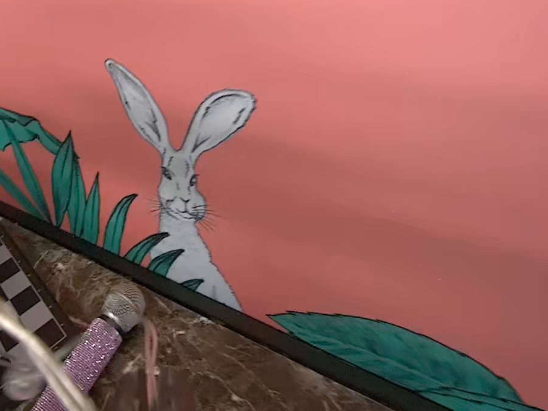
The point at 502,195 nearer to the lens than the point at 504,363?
yes

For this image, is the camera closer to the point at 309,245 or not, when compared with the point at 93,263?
yes

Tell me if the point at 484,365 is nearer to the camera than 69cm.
yes

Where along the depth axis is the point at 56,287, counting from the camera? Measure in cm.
about 52.3cm

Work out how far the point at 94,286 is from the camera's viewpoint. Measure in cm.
about 53.4cm

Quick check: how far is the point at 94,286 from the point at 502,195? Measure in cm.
about 45.3cm

